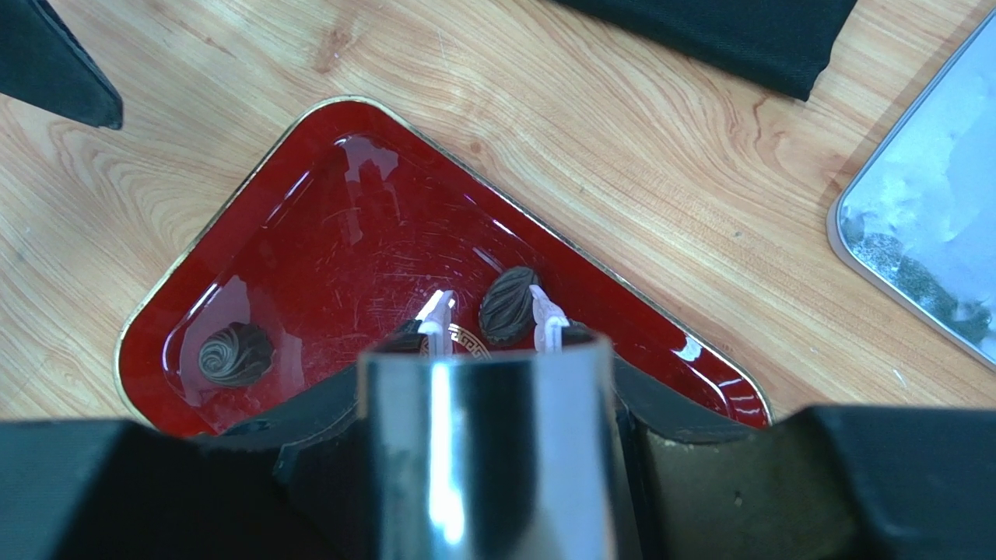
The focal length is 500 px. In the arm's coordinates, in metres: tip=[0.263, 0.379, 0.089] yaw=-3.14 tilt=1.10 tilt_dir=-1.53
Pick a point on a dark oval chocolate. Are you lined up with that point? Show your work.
Dark oval chocolate: pixel (506, 323)
Spot straight below the gripper: (504, 350)
Offset right in the image ≈ 0.002 m
Offset up in the image ≈ 0.011 m
Image right, in the arm's axes = (cos(yaw), sin(yaw)) = (cos(-3.14), sin(-3.14)) = (-1.000, -0.002)
Image up, in the arm's axes = (-sin(yaw), cos(yaw)) = (0.002, -1.000)
Move = offset right * image right + offset up * image up = 0.002 * (-1.000, -0.002) + 0.011 * (0.002, -1.000) = (-0.002, -0.011) m
Target = tip + move = (0.263, 0.379) + (-0.002, -0.011) = (0.261, 0.368) m
Distance to move = sqrt((-0.002)^2 + (-0.011)^2) = 0.011 m
Lined up (within 0.02 m)? 0.011 < 0.02, so yes
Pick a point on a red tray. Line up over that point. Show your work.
Red tray: pixel (361, 224)
Spot straight below the gripper: (504, 350)
Offset right in the image ≈ -0.065 m
Offset up in the image ≈ 0.059 m
Image right, in the arm's axes = (cos(yaw), sin(yaw)) = (cos(-3.14), sin(-3.14)) = (-1.000, -0.002)
Image up, in the arm's axes = (-sin(yaw), cos(yaw)) = (0.002, -1.000)
Move = offset right * image right + offset up * image up = -0.065 * (-1.000, -0.002) + 0.059 * (0.002, -1.000) = (0.065, -0.059) m
Target = tip + move = (0.263, 0.379) + (0.065, -0.059) = (0.328, 0.320) m
Distance to move = sqrt(0.065^2 + (-0.059)^2) = 0.088 m
Already lined up (within 0.02 m)? 0.088 >= 0.02, so no
